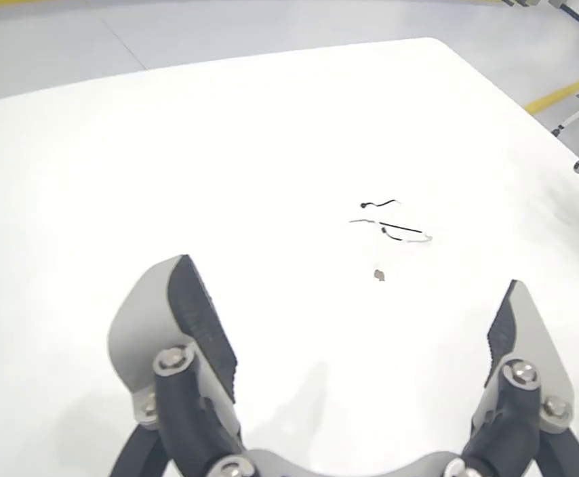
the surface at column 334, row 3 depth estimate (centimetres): 225.4
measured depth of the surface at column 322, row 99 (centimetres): 45.7
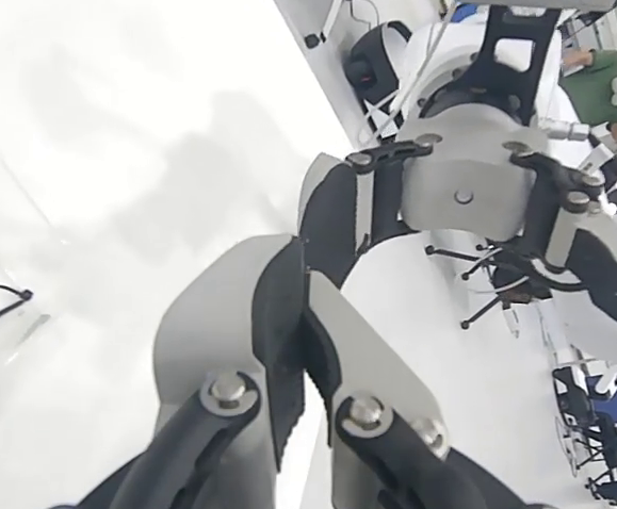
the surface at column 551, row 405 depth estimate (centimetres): 442.2
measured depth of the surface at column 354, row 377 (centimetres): 9.9
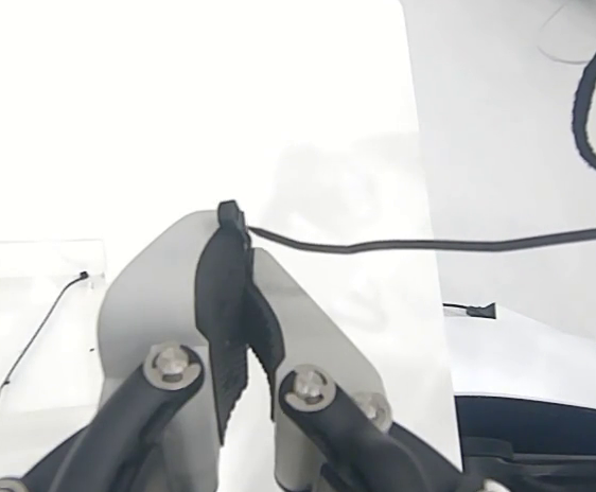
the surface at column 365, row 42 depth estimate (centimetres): 54.4
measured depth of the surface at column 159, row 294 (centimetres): 10.4
